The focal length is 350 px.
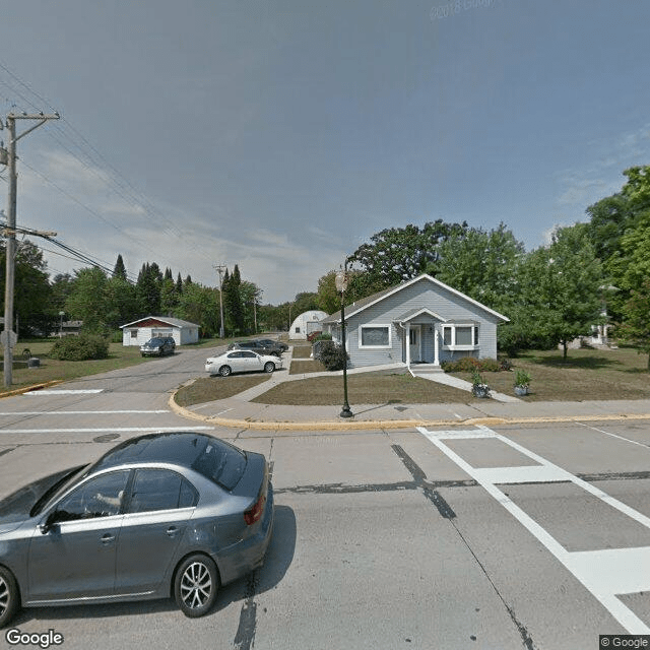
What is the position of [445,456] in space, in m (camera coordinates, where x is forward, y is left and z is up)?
(7.47, -2.59, -2.83)

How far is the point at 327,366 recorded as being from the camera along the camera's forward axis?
68.6 ft

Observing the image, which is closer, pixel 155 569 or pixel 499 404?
pixel 155 569

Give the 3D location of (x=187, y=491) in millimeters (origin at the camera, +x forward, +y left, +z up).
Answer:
(3574, 1416, -1708)

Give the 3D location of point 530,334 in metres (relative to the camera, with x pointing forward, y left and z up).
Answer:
(22.72, -13.45, -0.63)

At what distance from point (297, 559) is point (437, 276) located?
119 ft

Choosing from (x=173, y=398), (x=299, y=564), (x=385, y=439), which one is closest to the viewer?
(x=299, y=564)

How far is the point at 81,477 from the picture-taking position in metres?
3.62

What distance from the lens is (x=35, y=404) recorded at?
13250 mm

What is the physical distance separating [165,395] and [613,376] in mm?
21846

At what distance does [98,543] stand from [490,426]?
9481mm

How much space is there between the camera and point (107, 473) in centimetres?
359

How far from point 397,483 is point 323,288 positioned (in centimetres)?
5244

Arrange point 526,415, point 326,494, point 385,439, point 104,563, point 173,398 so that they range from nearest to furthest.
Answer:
point 104,563 < point 326,494 < point 385,439 < point 526,415 < point 173,398

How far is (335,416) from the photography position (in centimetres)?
1043

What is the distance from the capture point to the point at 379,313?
22.0 metres

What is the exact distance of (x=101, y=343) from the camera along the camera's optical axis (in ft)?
96.3

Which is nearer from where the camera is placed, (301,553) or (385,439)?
(301,553)

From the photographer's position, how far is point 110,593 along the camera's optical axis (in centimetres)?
333

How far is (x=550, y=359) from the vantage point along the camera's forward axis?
26.8 meters

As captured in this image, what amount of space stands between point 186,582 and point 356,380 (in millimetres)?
13963

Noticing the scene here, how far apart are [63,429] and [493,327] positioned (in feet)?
73.9

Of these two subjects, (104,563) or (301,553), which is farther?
(301,553)
